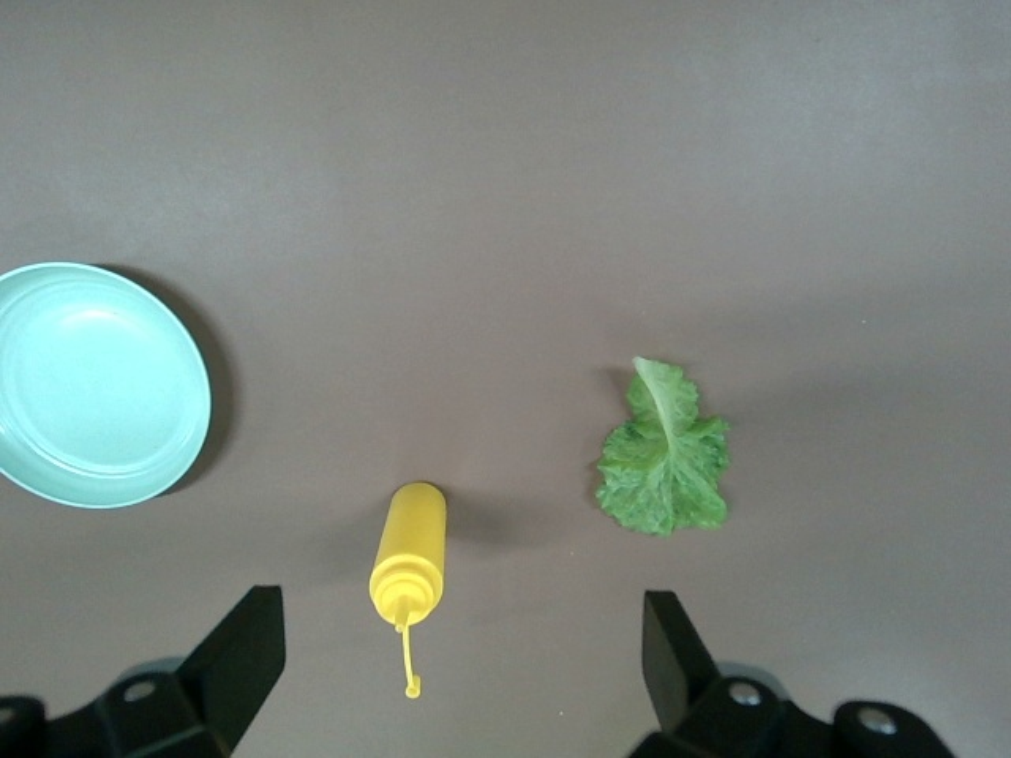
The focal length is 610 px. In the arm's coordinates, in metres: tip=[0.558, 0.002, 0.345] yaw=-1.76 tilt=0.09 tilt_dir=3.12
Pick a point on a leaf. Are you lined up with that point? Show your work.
Leaf: pixel (661, 465)
Spot straight below the gripper: (486, 370)
Offset right in the picture ≈ 0.143 m
Offset up in the picture ≈ -0.075 m
Picture right, in the arm's axes = (cos(yaw), sin(yaw)) = (cos(-1.76), sin(-1.76)) = (-0.188, -0.982)
Picture up, in the arm's axes = (-sin(yaw), cos(yaw)) = (0.982, -0.188)
Move = offset right * picture right + offset up * picture up = 0.143 * (-0.188, -0.982) + (-0.075) * (0.982, -0.188) = (-0.101, -0.126) m
Goal = tip + move = (0.558, 0.002) + (-0.101, -0.126) = (0.457, -0.124) m
Length of the move = sqrt((-0.101)^2 + (-0.126)^2) = 0.161 m
Lined up (within 0.02 m)? 0.161 >= 0.02, so no
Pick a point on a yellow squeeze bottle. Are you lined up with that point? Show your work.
Yellow squeeze bottle: pixel (405, 585)
Spot straight below the gripper: (486, 370)
Offset right in the picture ≈ -0.051 m
Offset up in the picture ≈ -0.108 m
Picture right, in the arm's axes = (cos(yaw), sin(yaw)) = (cos(-1.76), sin(-1.76)) = (-0.188, -0.982)
Picture up, in the arm's axes = (-sin(yaw), cos(yaw)) = (0.982, -0.188)
Move = offset right * picture right + offset up * picture up = -0.051 * (-0.188, -0.982) + (-0.108) * (0.982, -0.188) = (-0.096, 0.070) m
Goal = tip + move = (0.558, 0.002) + (-0.096, 0.070) = (0.462, 0.072) m
Length of the move = sqrt((-0.096)^2 + 0.070^2) = 0.119 m
Lined up (within 0.02 m)? 0.119 >= 0.02, so no
